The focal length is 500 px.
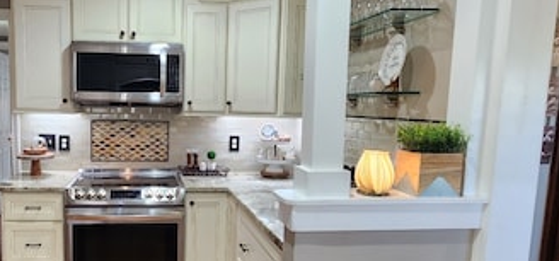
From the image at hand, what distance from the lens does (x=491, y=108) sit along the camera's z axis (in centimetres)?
176

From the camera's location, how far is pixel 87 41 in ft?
10.2

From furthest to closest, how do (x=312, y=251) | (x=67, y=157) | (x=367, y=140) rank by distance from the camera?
1. (x=67, y=157)
2. (x=367, y=140)
3. (x=312, y=251)

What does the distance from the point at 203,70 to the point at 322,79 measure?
1843 mm

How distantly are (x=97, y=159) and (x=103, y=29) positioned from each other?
3.09 feet

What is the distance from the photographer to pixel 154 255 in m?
2.99

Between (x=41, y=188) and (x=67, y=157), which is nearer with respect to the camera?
(x=41, y=188)

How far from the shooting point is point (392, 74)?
2.37m

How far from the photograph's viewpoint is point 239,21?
3.36 m

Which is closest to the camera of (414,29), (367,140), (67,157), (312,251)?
(312,251)

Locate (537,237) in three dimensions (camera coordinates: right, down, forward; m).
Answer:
(0.87, 0.38, 1.89)

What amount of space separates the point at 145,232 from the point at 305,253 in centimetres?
161

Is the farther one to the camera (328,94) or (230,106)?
(230,106)

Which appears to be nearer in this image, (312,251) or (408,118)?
(312,251)

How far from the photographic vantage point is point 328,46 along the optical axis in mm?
1658

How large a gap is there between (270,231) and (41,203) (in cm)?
160

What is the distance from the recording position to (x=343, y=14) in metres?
1.67

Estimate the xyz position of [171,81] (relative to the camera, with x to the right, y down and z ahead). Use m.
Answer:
(-0.71, -0.32, 3.21)

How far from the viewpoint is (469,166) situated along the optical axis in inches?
71.7

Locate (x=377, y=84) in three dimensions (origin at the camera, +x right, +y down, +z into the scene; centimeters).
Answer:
(44, -21, 253)

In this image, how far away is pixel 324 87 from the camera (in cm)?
166

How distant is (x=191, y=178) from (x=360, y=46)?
4.48 ft

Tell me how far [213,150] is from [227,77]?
59cm
